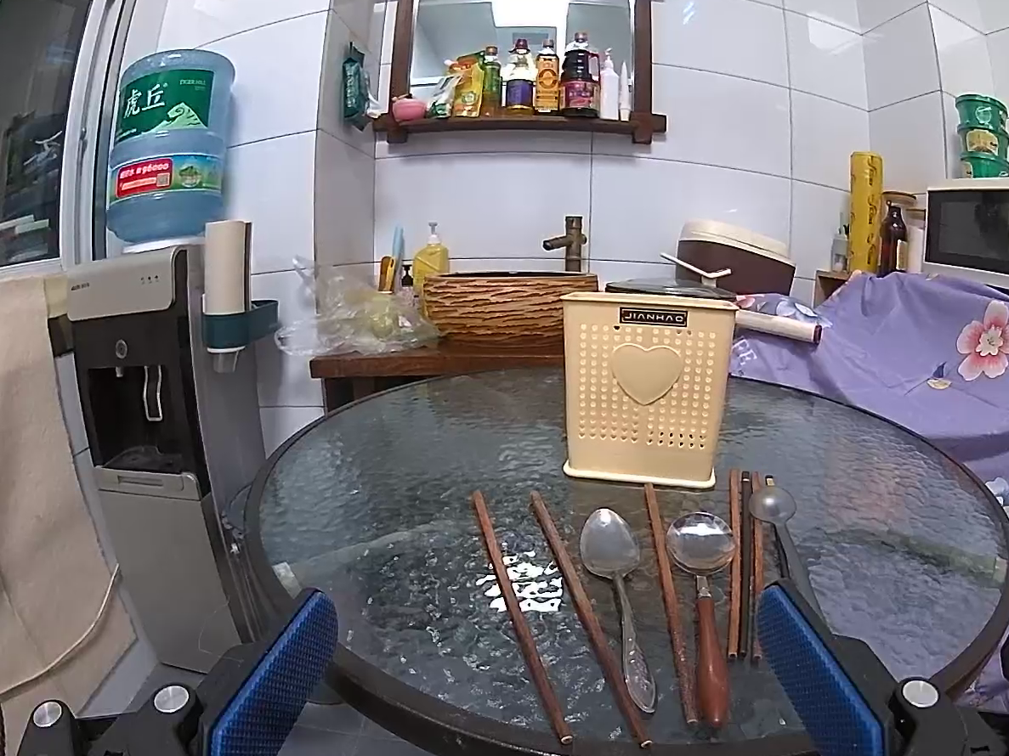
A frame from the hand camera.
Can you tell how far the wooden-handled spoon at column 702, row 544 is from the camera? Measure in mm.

approximately 317 millimetres

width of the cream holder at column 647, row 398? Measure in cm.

approximately 13.1 centimetres

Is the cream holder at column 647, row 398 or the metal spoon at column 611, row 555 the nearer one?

the metal spoon

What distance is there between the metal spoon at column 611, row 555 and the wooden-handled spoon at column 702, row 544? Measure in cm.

approximately 5.9 centimetres

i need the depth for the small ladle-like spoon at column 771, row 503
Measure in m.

approximately 0.367 metres

